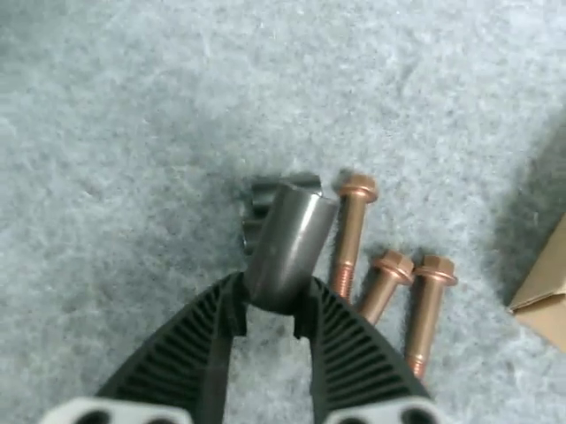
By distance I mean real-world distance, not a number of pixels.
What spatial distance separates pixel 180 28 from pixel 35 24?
91 millimetres

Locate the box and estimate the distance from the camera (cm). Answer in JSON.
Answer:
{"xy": [544, 296], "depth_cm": 15.6}

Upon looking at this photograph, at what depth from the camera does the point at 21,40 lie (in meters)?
0.243

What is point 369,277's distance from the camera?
0.619 feet

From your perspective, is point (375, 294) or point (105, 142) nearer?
point (375, 294)

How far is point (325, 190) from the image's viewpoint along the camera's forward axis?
0.679 feet

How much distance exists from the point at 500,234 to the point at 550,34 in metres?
0.154

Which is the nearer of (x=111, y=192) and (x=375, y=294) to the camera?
(x=375, y=294)

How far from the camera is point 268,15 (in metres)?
0.258

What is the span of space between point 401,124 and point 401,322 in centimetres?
10.9

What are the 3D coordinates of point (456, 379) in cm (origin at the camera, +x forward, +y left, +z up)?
(17.2, -7.0, -7.2)

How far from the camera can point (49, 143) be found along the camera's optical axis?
8.39 inches

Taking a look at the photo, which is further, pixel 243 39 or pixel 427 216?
pixel 243 39

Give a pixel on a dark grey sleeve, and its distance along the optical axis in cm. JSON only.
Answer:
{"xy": [287, 243], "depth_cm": 12.1}

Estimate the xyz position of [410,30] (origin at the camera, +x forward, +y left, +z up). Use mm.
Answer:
(255, -75, 116)

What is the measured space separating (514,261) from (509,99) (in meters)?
0.101

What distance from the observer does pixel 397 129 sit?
0.224 m

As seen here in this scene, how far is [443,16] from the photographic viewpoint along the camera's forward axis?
0.262 m

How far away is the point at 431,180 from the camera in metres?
0.211
